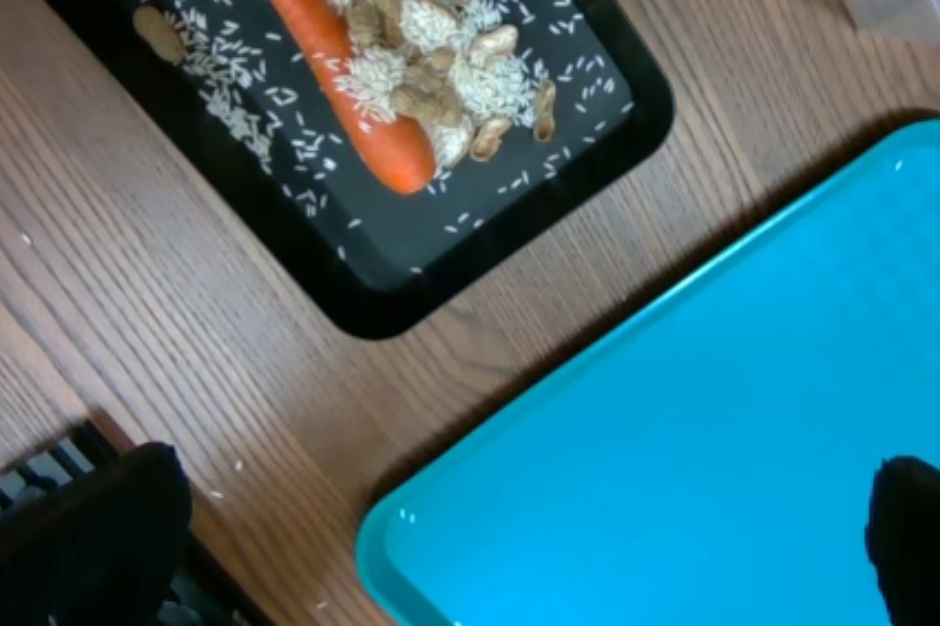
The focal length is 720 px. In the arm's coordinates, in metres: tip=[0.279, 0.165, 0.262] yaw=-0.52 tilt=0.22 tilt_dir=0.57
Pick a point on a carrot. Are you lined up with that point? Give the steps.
Carrot: at (392, 147)
Spot straight below the gripper: (474, 159)
Offset right in the picture ≈ -0.038 m
Offset up in the picture ≈ 0.010 m
Picture right, in the arm's axes = (cos(yaw), sin(yaw)) = (cos(-0.52), sin(-0.52)) = (0.868, -0.497)
Picture up, in the arm's axes = (-sin(yaw), cos(yaw)) = (0.497, 0.868)
Move = offset right * picture right + offset up * picture up = -0.038 * (0.868, -0.497) + 0.010 * (0.497, 0.868) = (-0.028, 0.028) m
New position = tip + move = (0.279, 0.165) + (-0.028, 0.028) = (0.251, 0.193) m
Distance to move = sqrt((-0.028)^2 + 0.028^2) = 0.040 m
Lined up (within 0.02 m)? 0.040 >= 0.02, so no
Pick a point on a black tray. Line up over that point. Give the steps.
Black tray: at (383, 251)
Spot straight below the gripper: (474, 159)
Offset right in the picture ≈ -0.046 m
Offset up in the picture ≈ -0.047 m
Picture right, in the arm's axes = (cos(yaw), sin(yaw)) = (cos(-0.52), sin(-0.52)) = (0.868, -0.497)
Picture up, in the arm's axes = (-sin(yaw), cos(yaw)) = (0.497, 0.868)
Move = offset right * picture right + offset up * picture up = -0.046 * (0.868, -0.497) + (-0.047) * (0.497, 0.868) = (-0.063, -0.018) m
New position = tip + move = (0.279, 0.165) + (-0.063, -0.018) = (0.216, 0.147) m
Distance to move = sqrt((-0.063)^2 + (-0.018)^2) = 0.066 m
Lined up to begin with (within 0.02 m)? 0.066 >= 0.02, so no
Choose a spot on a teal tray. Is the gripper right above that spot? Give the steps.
Teal tray: at (885, 335)
Spot straight below the gripper: (474, 159)
Offset right in the picture ≈ 0.228 m
Offset up in the picture ≈ -0.100 m
Picture right, in the arm's axes = (cos(yaw), sin(yaw)) = (cos(-0.52), sin(-0.52)) = (0.868, -0.497)
Picture up, in the arm's axes = (-sin(yaw), cos(yaw)) = (0.497, 0.868)
Move = offset right * picture right + offset up * picture up = 0.228 * (0.868, -0.497) + (-0.100) * (0.497, 0.868) = (0.148, -0.200) m
New position = tip + move = (0.279, 0.165) + (0.148, -0.200) = (0.427, -0.035) m
Distance to move = sqrt(0.148^2 + (-0.200)^2) = 0.249 m
Lined up (within 0.02 m)? 0.249 >= 0.02, so no
